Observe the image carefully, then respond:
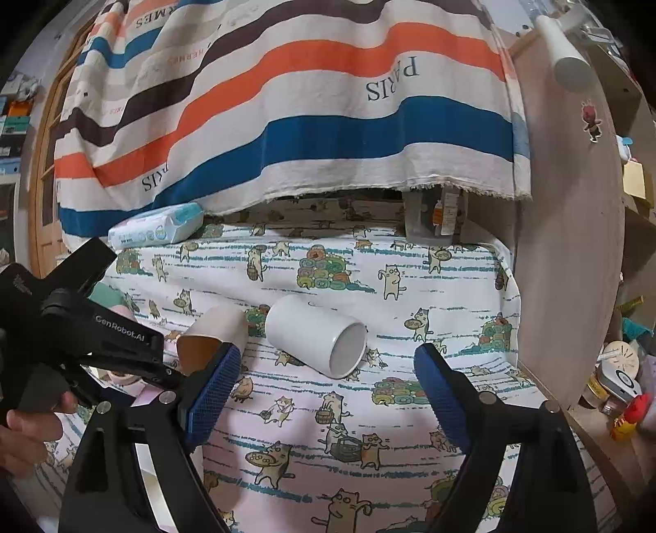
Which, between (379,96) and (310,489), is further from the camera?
(379,96)

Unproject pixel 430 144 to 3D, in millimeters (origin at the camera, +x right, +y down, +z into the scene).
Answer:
(118, -153, 246)

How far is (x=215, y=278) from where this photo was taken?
0.374 meters

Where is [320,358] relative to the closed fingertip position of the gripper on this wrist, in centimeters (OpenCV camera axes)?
(-0.9, 5.4, 14.2)

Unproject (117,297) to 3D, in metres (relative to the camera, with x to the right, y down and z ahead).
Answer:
(-0.438, 0.042, 0.388)

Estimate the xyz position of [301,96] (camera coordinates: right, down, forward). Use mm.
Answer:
(-37, -244, 277)

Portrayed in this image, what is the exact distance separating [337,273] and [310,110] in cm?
23.1

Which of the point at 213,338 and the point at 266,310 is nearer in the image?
the point at 213,338

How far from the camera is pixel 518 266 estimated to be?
0.310 m

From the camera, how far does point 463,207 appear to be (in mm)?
372

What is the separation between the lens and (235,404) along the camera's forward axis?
0.234m

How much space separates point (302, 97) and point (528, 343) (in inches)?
18.43

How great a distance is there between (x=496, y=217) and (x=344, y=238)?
267 millimetres

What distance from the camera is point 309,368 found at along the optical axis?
0.309 m

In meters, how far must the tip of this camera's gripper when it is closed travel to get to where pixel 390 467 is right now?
0.135

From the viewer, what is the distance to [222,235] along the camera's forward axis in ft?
1.481

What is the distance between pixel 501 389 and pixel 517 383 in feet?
0.105

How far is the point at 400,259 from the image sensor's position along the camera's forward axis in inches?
13.52

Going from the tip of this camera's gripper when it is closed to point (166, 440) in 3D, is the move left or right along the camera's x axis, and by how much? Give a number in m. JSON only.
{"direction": "left", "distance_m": 0.048}

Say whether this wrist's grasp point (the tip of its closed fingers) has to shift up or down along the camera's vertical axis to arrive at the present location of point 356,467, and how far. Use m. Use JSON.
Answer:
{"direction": "down", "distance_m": 0.120}

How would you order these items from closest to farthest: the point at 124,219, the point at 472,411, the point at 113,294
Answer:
the point at 472,411
the point at 113,294
the point at 124,219

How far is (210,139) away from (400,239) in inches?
14.71

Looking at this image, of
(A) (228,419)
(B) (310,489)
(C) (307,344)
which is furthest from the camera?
(C) (307,344)

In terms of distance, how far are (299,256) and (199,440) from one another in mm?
306

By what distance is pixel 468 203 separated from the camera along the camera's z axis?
41.2cm

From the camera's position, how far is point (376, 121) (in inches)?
12.61
